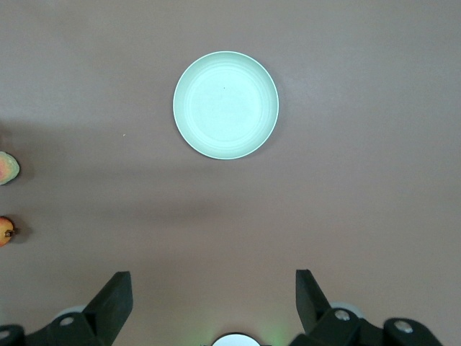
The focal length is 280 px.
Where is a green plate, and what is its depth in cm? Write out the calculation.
Pixel: (225, 106)
Opposite edges: (225, 51), (225, 159)
Size in pixels = 159 - 51 = 108 px
Real size ~ 22.7 cm
Distance = focal length * real size / size in pixels = 280 * 22.7 / 108 = 58.9 cm
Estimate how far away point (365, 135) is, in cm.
61.5
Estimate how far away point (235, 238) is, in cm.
66.8
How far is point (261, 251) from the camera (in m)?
0.671
